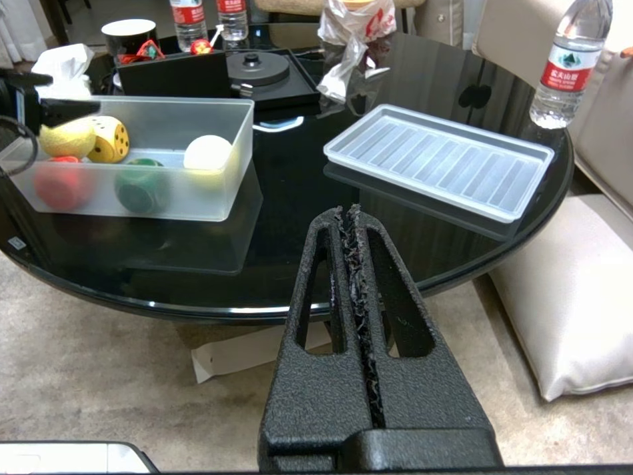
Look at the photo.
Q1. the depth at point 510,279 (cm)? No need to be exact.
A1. Around 88 cm

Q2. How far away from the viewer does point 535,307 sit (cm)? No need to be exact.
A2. Around 82 cm

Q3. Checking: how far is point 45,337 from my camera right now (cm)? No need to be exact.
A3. Around 87 cm

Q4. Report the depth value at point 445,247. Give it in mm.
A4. Around 466 mm

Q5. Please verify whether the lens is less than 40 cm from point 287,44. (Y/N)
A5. N

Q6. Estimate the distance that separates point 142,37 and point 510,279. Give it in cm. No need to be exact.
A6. Around 81 cm

